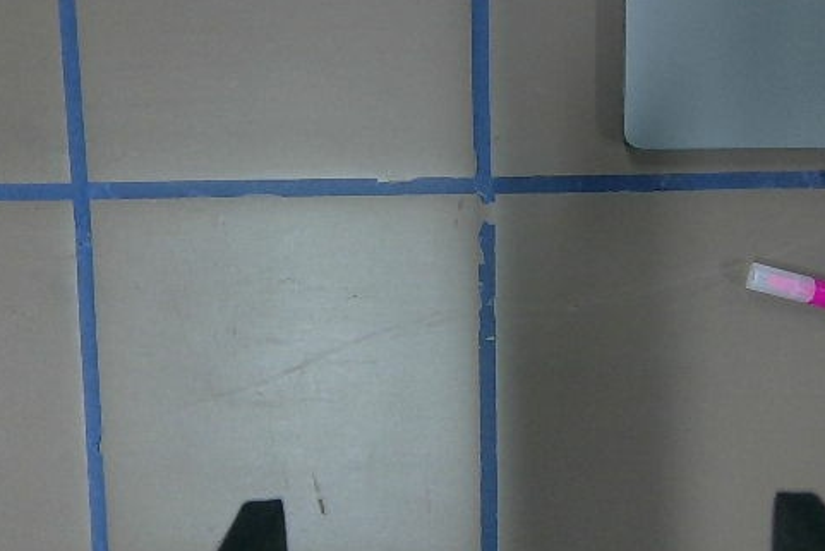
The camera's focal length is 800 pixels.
Prompt: What's the horizontal offset of the pen from the tool tip in this view? Answer in a sentence.
Response: To line the gripper up with the pen, it needs to move 0.177 m to the right.

Prompt: Forward distance along the approach axis, fingertips to the pen? Answer in a sentence.
Response: Looking down the gripper's axis, the fingertips are behind the pen by 0.305 m.

